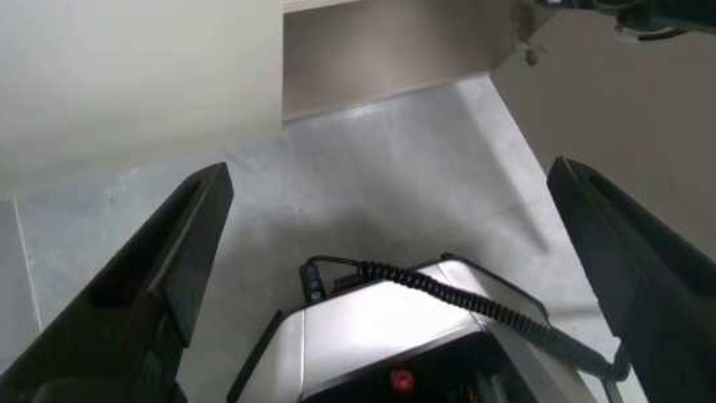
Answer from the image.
Do you think the surface at (302, 394) or the grey tiled floor at (440, 148) is closer to the camera? Reply in plain English.
Of the surface at (302, 394) and the grey tiled floor at (440, 148), the one in front from the camera's view is the surface at (302, 394).

Checking: how far is the surface at (7, 152) from my camera right now in meters? Round it. Reply in plain English.
Measured from the camera, the surface at (7, 152) is 0.43 m away.

Calculate the distance from the grey tiled floor at (440, 148) to the surface at (302, 394). Use meters. Round it. Reply in plain English.
Between the grey tiled floor at (440, 148) and the surface at (302, 394), the distance is 0.51 m.

Of the surface at (129, 36) and the surface at (512, 242), which lies nearer to the camera? Reply in plain English.
Between the surface at (129, 36) and the surface at (512, 242), the lens is nearest to the surface at (129, 36).

What is the depth value of the surface at (500, 121) in meters? Round it. Reply in plain English.
In this image, the depth of the surface at (500, 121) is roughly 0.84 m.

distance from camera to the surface at (602, 374) in meters? Round it. Reply in plain English.
The surface at (602, 374) appears at a camera distance of 0.57 m.

Find the distance between the surface at (71, 59) and the camera. Use meters. Round it. Reply in plain English.
The surface at (71, 59) lies at roughly 0.32 m from the camera.

Length of the straight line joining the surface at (602, 374) and the surface at (7, 152) in meters? Round it. Reply in plain English.
A straight line from the surface at (602, 374) to the surface at (7, 152) would be 0.75 m long.

